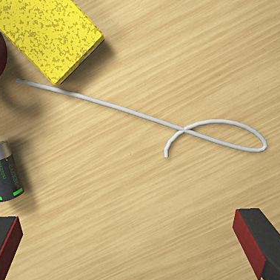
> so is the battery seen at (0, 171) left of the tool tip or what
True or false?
True.
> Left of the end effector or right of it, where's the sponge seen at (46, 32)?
Left.
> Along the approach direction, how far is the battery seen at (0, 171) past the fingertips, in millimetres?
Around 167 millimetres.
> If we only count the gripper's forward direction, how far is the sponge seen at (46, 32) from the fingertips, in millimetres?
Around 209 millimetres.
